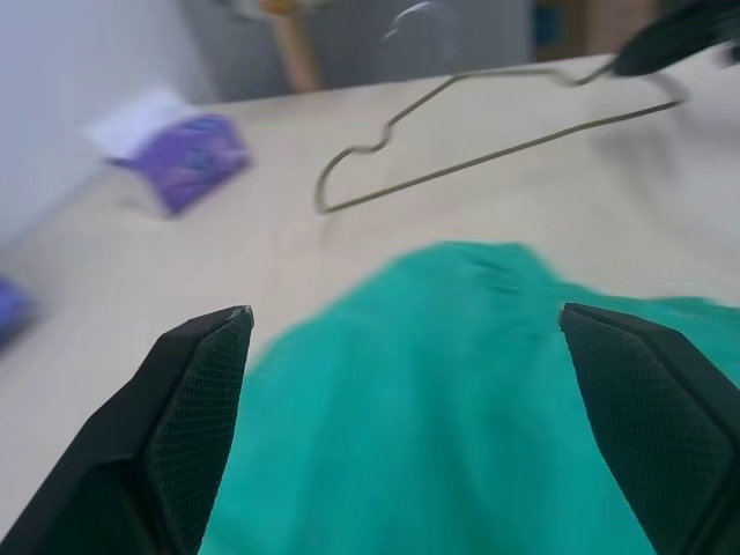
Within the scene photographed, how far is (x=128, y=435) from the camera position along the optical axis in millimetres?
59

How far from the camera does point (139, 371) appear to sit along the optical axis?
0.230 ft

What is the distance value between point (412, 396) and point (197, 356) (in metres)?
0.165

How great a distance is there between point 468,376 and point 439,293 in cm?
5.6

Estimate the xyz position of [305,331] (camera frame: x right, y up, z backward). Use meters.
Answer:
(-0.039, -0.031, -0.278)

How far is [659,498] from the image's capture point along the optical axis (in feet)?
0.227

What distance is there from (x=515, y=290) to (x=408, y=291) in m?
0.060

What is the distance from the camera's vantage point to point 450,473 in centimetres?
19.5

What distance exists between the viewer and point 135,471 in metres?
0.057

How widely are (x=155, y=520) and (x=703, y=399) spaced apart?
0.076m

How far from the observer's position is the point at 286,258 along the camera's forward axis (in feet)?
1.263

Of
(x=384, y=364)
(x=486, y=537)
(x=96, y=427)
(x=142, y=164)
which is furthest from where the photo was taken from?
(x=142, y=164)

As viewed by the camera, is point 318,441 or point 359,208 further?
point 359,208

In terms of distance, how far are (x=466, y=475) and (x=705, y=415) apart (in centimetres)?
14.7

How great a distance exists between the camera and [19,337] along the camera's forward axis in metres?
0.395

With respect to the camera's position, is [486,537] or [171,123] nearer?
[486,537]

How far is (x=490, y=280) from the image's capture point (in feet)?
0.853

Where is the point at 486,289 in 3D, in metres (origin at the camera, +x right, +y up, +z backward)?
(0.064, -0.005, -0.257)

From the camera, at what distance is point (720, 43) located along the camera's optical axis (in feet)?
0.977

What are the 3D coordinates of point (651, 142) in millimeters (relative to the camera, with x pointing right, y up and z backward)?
(228, 112, -368)

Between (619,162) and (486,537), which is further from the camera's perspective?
(619,162)

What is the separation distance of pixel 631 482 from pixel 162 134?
1.714ft

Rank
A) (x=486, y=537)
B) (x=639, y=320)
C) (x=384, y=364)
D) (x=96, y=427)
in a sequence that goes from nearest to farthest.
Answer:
1. (x=96, y=427)
2. (x=639, y=320)
3. (x=486, y=537)
4. (x=384, y=364)
